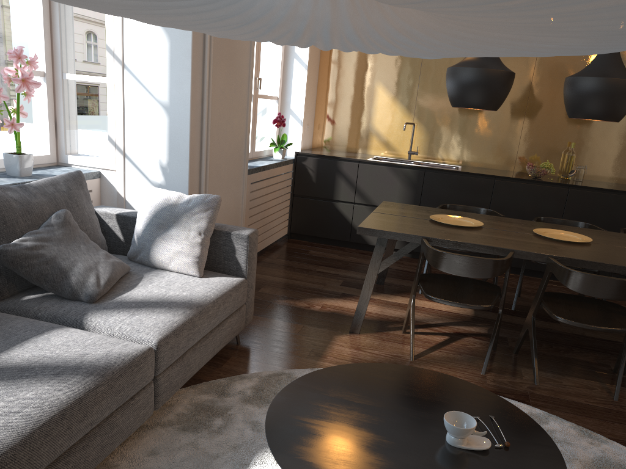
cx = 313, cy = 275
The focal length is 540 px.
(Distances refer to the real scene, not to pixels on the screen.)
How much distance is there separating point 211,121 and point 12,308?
171 centimetres

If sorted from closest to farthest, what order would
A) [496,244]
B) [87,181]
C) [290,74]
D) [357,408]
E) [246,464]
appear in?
[357,408], [246,464], [496,244], [87,181], [290,74]

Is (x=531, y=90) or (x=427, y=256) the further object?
(x=531, y=90)

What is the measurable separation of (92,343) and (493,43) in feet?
5.75

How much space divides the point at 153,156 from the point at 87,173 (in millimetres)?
431

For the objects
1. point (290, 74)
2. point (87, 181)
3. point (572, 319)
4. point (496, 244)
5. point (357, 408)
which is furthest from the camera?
point (290, 74)

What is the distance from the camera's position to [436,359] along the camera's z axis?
3143 mm

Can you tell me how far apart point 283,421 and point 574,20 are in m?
1.27

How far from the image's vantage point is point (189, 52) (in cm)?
313

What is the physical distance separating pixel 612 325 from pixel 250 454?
6.54 feet

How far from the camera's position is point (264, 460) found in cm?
210

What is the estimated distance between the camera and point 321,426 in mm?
1546

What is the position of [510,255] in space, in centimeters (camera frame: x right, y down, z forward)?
(107, -11, 291)

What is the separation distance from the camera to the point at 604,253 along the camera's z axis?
124 inches

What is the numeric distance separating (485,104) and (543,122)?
2.42m

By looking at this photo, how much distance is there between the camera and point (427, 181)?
5053mm

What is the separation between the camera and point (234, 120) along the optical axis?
152 inches

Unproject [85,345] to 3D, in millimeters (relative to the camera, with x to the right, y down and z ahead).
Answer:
(-833, 258, 1983)

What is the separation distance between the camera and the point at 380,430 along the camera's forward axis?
61.3 inches

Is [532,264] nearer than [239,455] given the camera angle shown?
No

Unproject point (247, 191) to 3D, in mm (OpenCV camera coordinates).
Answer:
(-522, -665, 4293)

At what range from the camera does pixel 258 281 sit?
4.20 m

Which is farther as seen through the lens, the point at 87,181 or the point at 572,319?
the point at 87,181
